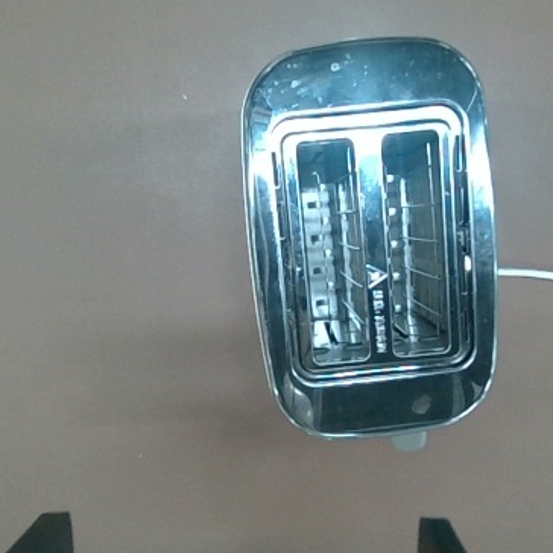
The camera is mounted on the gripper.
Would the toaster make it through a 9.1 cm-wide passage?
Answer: no
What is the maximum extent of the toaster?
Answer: about 24.8 cm
